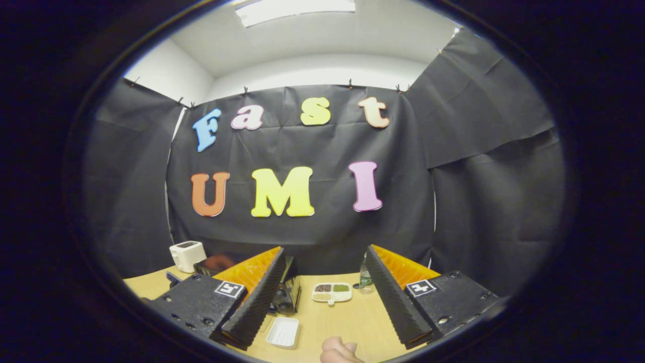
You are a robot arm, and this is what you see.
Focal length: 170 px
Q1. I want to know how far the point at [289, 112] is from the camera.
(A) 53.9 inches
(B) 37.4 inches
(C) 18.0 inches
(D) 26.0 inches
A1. B

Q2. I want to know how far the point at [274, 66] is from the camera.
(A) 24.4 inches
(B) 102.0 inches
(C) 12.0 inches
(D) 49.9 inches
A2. D

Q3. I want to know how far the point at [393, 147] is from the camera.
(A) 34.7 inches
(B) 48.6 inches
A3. A

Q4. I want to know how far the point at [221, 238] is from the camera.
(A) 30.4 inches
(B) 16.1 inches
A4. A

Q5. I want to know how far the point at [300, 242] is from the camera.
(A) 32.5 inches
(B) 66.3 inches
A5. A

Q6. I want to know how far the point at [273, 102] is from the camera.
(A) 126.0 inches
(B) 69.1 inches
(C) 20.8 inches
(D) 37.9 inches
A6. D

